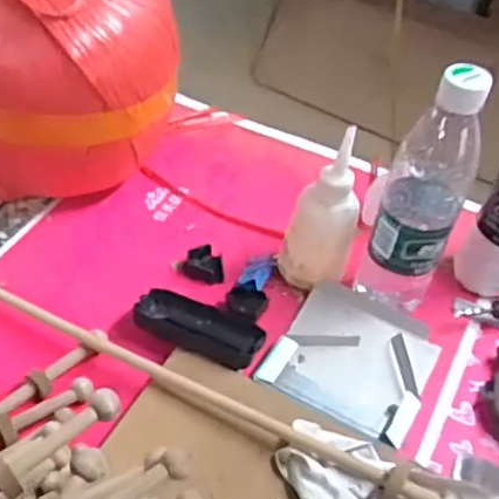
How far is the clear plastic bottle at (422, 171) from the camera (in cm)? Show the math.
Edges: (475, 64), (381, 301)
True size ≈ 20.7 cm
Size in the image = √((475 − 381)² + (301 − 64)²) = 255 px
Focal length ≈ 680 px
Distance = focal length × true size ÷ size in the image = 680 × 20.7 ÷ 255 = 55.2 cm
